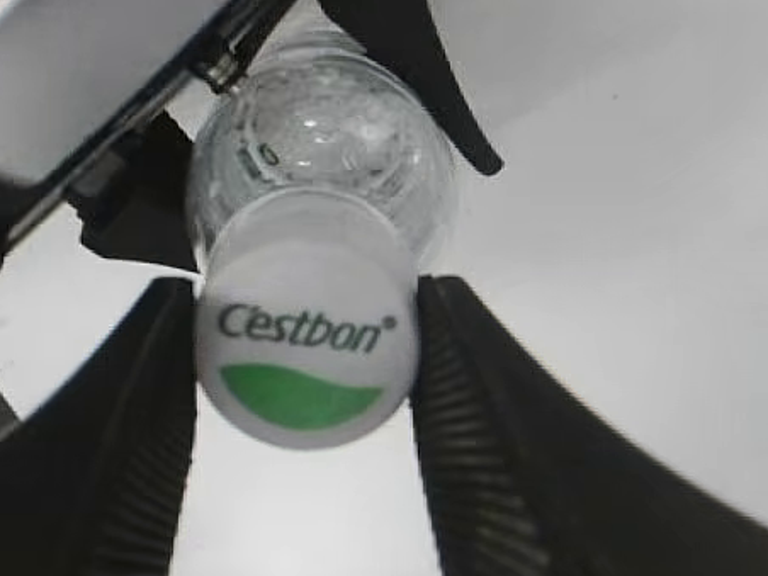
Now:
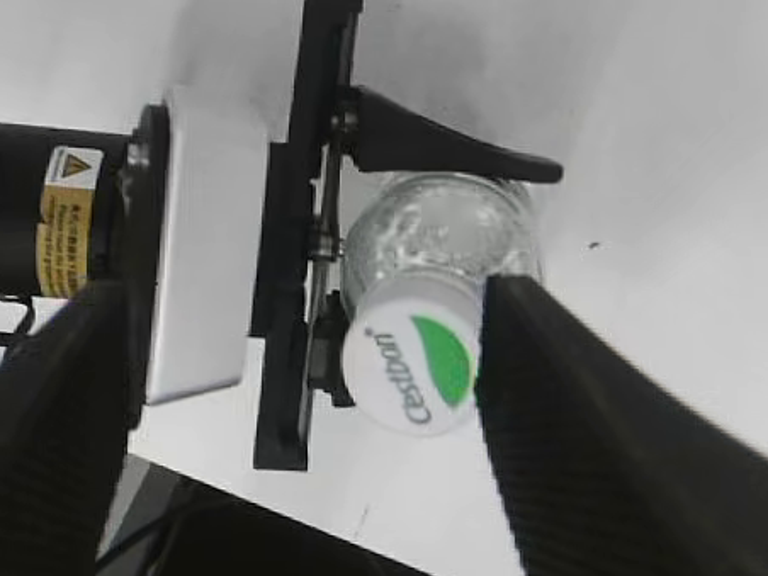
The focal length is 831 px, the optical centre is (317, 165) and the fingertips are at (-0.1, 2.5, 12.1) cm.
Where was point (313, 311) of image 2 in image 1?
[134, 119]
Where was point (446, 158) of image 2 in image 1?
[414, 64]
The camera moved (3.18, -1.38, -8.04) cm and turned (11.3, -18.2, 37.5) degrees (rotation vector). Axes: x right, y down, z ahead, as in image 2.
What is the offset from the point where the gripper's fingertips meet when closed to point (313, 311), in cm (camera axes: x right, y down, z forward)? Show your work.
Same point in image 1: (134, 119)
Lens distortion: small
With the camera's turn undone = (134, 119) rotated by (-11.3, 18.2, -37.5) degrees = (445, 310)
Disparity in x = 445 - 313 = 132 px
Pixels from centre = 445 - 317 = 128 px
Depth = (focal length * move right - pixels from centre * move ahead) / disparity = (831 * 3.18 - 128 * (-8.04)) / 132 = (2642.58 - (-1029.12)) / 132 = 3671.7 / 132 = 27.8 cm
Right of the camera = (x - centre x) * depth / focal length = (313 - 317) * 27.8 / 831 = -0.1 cm
Down from the camera = (y - centre y) * depth / focal length = (311 - 165) * 27.8 / 831 = 4.9 cm
From the fingertips = (right, down, depth) - fingertips = (-0.1, 4.9, 27.8) - (-0.1, 2.5, 12.1) = (0.0, 2.4, 15.7) cm
Would closing now pinch that exact spot? no
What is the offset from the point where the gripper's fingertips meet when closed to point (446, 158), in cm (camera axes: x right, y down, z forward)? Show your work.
Same point in image 1: (414, 64)
Lens distortion: small
With the camera's turn undone = (414, 64) rotated by (-11.3, 18.2, -37.5) degrees = (643, 88)
Disparity in x = 643 - 446 = 197 px
Pixels from centre = 643 - 317 = 326 px
Depth = (focal length * move right - pixels from centre * move ahead) / disparity = (831 * 3.18 - 326 * (-8.04)) / 197 = (2642.58 - (-2621.04)) / 197 = 5263.62 / 197 = 26.7 cm
Right of the camera = (x - centre x) * depth / focal length = (446 - 317) * 26.7 / 831 = 4.1 cm
Down from the camera = (y - centre y) * depth / focal length = (158 - 165) * 26.7 / 831 = -0.2 cm
From the fingertips = (right, down, depth) - fingertips = (4.1, -0.2, 26.7) - (-0.1, 2.5, 12.1) = (4.2, -2.7, 14.6) cm
Would closing now pinch that exact spot? no
